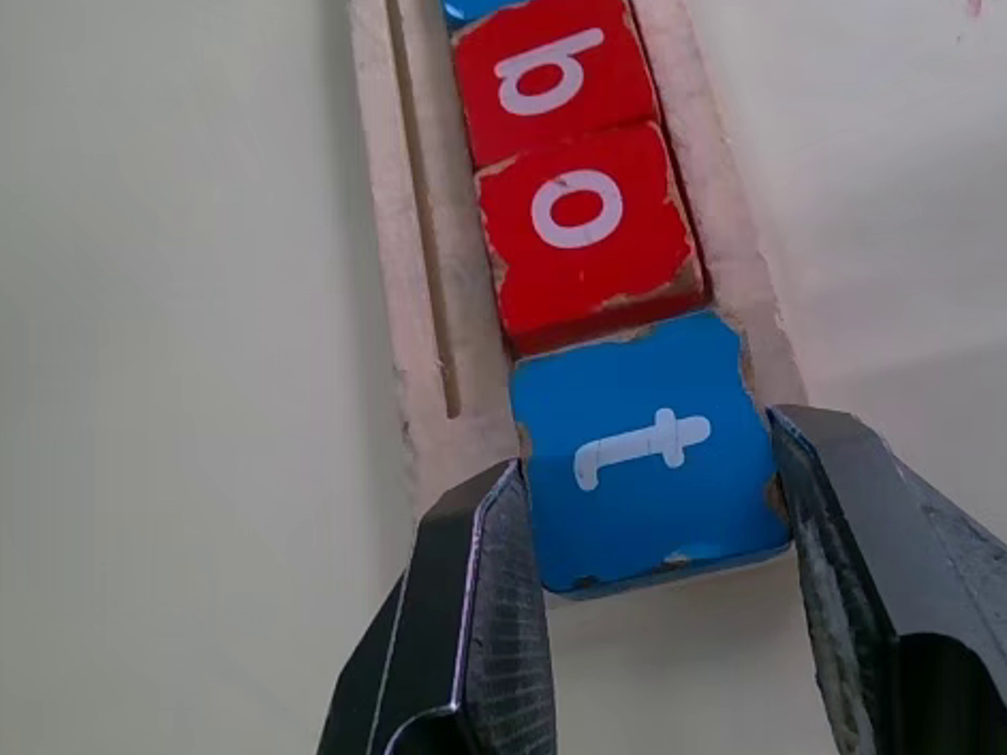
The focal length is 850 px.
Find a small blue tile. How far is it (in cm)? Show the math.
Pixel: (648, 452)
Edge pixels: (616, 341), (670, 572)
Size in the image = √((670 − 616)² + (572 − 341)²) = 237 px
Real size ≈ 3.0 cm
Distance from the camera = focal length × real size / size in the image = 850 × 3.0 / 237 = 10.8 cm
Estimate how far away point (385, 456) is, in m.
0.132
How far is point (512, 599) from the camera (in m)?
0.082
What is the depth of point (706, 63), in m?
0.146
